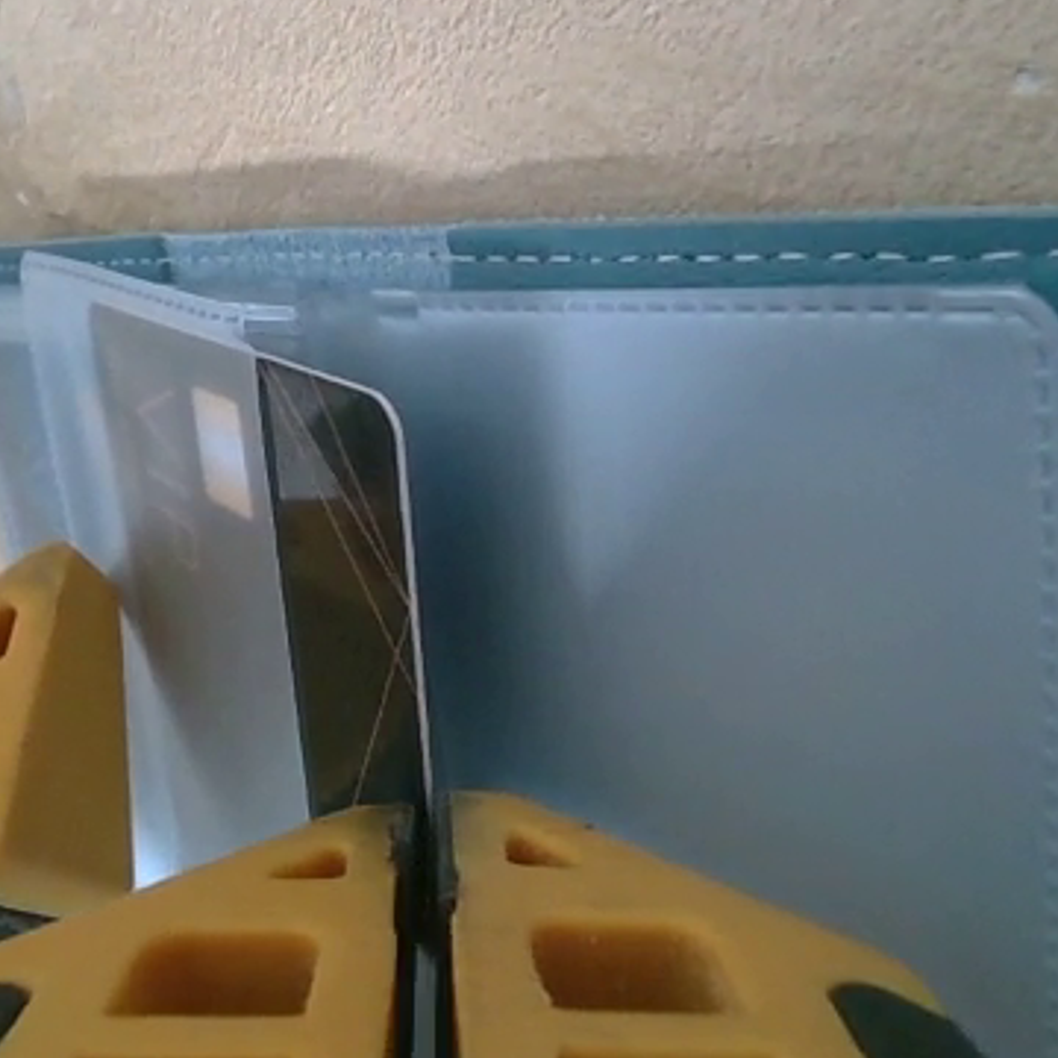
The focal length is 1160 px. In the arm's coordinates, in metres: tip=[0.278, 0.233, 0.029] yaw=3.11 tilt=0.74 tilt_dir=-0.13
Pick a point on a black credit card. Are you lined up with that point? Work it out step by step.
Black credit card: pixel (342, 589)
Where the gripper would land if it went straight down: (531, 772)
Error right in the image ≈ -0.015 m
Error up in the image ≈ 0.016 m
Image right, in the arm's axes = (cos(yaw), sin(yaw)) = (cos(3.11), sin(3.11)) = (-1.000, 0.032)
Image up, in the arm's axes = (-sin(yaw), cos(yaw)) = (-0.032, -1.000)
Move = error right * image right + error up * image up = -0.015 * (-1.000, 0.032) + 0.016 * (-0.032, -1.000) = (0.014, -0.016) m
Goal = tip + move = (0.278, 0.233) + (0.014, -0.016) = (0.292, 0.217) m
Distance to move = sqrt(0.014^2 + (-0.016)^2) = 0.021 m
Lined up (within 0.02 m)? 0.021 >= 0.02, so no
